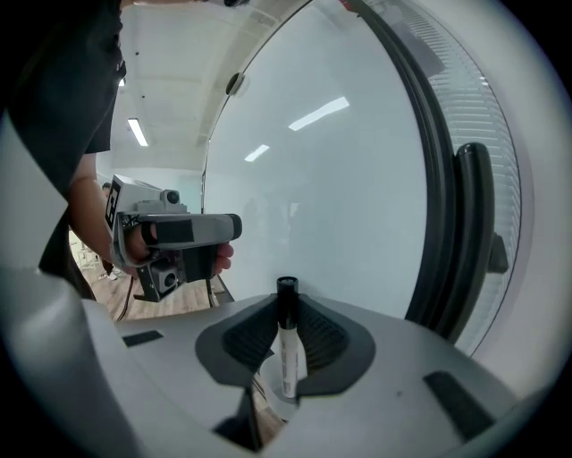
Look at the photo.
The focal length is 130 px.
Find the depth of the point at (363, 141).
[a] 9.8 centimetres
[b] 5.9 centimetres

[a] 9.8 centimetres

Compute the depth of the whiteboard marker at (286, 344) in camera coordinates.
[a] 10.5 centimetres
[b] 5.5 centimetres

[a] 10.5 centimetres

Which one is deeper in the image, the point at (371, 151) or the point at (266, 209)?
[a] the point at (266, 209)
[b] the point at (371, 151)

[a] the point at (266, 209)

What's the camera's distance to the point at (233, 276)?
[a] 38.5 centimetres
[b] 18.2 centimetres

[a] 38.5 centimetres

